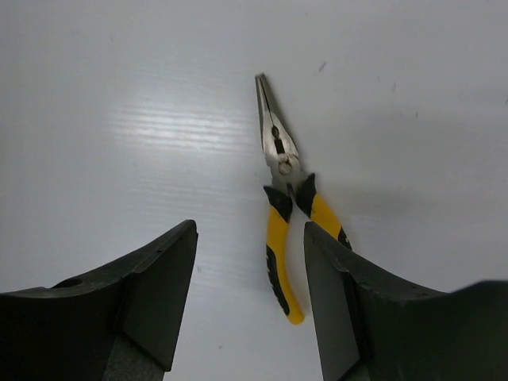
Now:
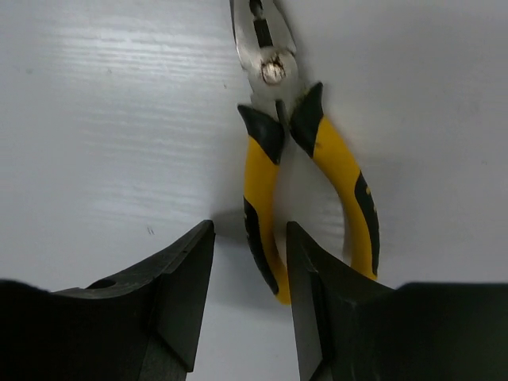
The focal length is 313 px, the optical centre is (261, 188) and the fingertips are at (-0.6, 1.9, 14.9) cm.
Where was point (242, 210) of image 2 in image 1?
[264, 254]
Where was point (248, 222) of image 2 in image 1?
[269, 261]
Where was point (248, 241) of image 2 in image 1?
[268, 276]
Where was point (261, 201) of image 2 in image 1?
[277, 245]
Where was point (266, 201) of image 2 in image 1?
[280, 246]
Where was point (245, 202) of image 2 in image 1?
[267, 247]
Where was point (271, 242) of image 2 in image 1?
[284, 274]
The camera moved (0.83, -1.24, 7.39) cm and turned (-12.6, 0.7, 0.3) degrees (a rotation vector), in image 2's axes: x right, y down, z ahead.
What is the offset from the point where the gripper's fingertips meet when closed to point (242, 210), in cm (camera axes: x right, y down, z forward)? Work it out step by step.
Same point in image 1: (264, 254)
Lens distortion: small
Corrected for the turn = (264, 254) rotated by (12.6, -0.7, -0.3) degrees = (260, 184)
Shift in y = 184 - 210 = -26 px
Pixels from centre = 184 - 188 = -4 px
Depth = (focal length * move down - pixels from centre * move ahead) / shift = (313 * (-1.24) - (-4) * 7.39) / (-26) = (-388.12 - (-29.56)) / (-26) = -358.56 / (-26) = 13.8 cm
Right of the camera = (x - centre x) * depth / focal length = (242 - 261) * 13.8 / 313 = -0.8 cm
Down from the camera = (y - centre y) * depth / focal length = (210 - 188) * 13.8 / 313 = 1.0 cm
Offset = (right, down, depth) - fingertips = (-0.8, 1.0, 13.8) - (-0.6, 1.9, 14.9) = (-0.2, -0.9, -1.1) cm
If I closed now, would that point be between the fingertips? maybe
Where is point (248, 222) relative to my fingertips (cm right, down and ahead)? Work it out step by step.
Same point in image 1: (269, 261)
Lens distortion: small
Corrected for the turn = (269, 261) rotated by (12.6, -0.7, -0.3) degrees = (265, 191)
Shift in y = 191 - 222 = -31 px
Pixels from centre = 191 - 188 = 3 px
Depth = (focal length * move down - pixels from centre * move ahead) / shift = (313 * (-1.24) - 3 * 7.39) / (-31) = (-388.12 - 22.17) / (-31) = -410.29 / (-31) = 13.2 cm
Right of the camera = (x - centre x) * depth / focal length = (248 - 261) * 13.2 / 313 = -0.5 cm
Down from the camera = (y - centre y) * depth / focal length = (222 - 188) * 13.2 / 313 = 1.4 cm
Offset = (right, down, depth) - fingertips = (-0.5, 1.4, 13.2) - (-0.6, 1.9, 14.9) = (0.1, -0.5, -1.7) cm
If I closed now, would that point be between the fingertips? maybe
